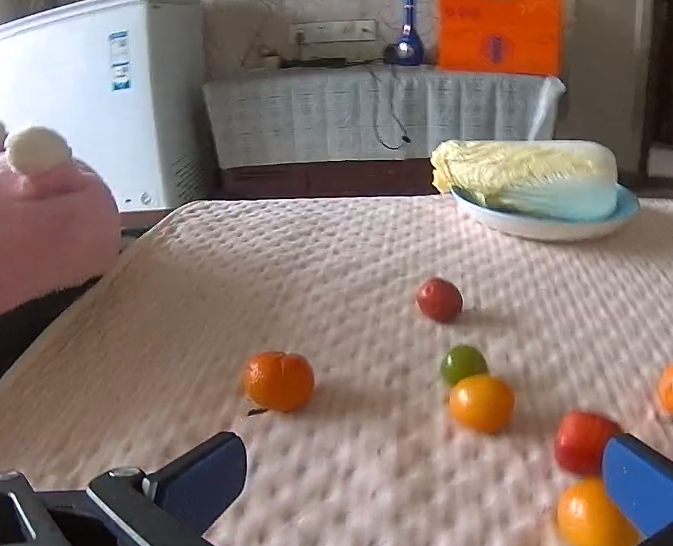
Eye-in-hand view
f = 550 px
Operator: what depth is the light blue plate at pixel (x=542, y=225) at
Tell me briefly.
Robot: Maybe 48.7 centimetres.
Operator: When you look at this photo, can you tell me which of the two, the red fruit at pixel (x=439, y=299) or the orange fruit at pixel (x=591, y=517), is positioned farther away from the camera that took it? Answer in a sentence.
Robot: The red fruit is the more distant one.
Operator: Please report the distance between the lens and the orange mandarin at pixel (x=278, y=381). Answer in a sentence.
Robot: That's 30.1 centimetres.
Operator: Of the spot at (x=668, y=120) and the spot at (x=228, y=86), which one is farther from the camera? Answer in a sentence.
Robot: I think the spot at (x=668, y=120).
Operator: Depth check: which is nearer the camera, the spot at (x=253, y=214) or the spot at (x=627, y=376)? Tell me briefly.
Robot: The spot at (x=627, y=376), by the look of it.
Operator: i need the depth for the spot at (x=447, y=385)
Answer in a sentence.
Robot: I'd estimate 32.3 centimetres.
